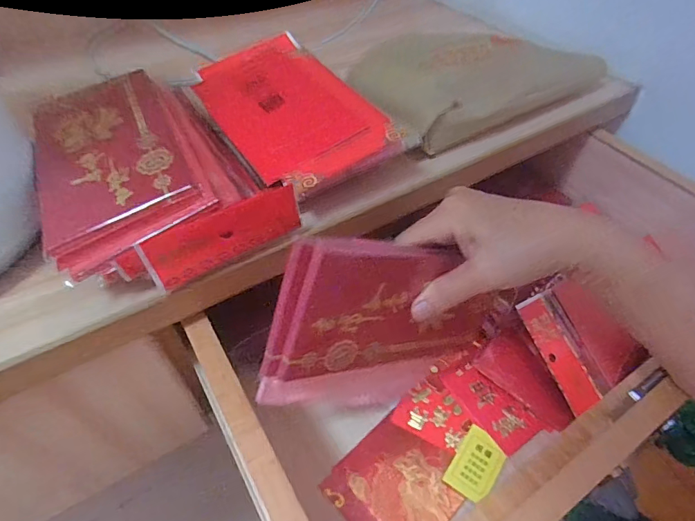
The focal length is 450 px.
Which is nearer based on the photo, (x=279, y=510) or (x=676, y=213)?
(x=279, y=510)

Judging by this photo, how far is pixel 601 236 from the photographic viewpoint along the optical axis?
0.247 metres

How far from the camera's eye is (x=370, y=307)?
272 mm

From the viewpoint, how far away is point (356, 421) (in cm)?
38.7

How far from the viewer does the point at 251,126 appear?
1.184 feet

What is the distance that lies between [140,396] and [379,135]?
26.4 cm

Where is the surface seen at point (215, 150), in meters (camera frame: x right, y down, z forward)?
(-0.092, -0.077, 0.323)

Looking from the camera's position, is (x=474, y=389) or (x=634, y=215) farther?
(x=634, y=215)

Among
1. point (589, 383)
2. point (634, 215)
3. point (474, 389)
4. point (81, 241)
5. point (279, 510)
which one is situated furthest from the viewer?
point (634, 215)

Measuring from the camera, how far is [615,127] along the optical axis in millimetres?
477

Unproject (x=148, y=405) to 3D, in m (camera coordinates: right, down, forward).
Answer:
(-0.154, 0.113, 0.361)

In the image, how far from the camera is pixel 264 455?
26.2cm

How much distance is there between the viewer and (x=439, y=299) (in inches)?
11.09

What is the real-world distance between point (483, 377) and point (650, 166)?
0.886ft

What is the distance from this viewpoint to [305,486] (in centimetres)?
35.0

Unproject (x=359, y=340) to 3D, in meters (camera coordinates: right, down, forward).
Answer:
(0.009, 0.050, 0.280)

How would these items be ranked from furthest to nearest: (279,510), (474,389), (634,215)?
1. (634,215)
2. (474,389)
3. (279,510)

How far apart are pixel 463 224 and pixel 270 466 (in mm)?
180

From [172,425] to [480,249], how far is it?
0.988 ft

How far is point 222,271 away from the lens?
0.313 m

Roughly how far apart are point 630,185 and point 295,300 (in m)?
0.396

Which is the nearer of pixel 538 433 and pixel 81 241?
pixel 81 241

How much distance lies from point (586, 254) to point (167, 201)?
251 millimetres
